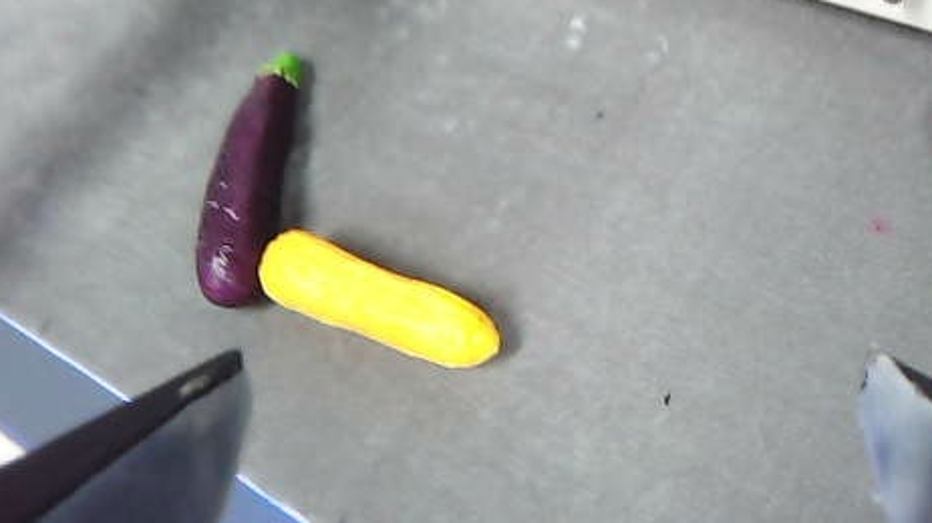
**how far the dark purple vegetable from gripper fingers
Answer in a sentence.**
That's about 38.8 centimeters.

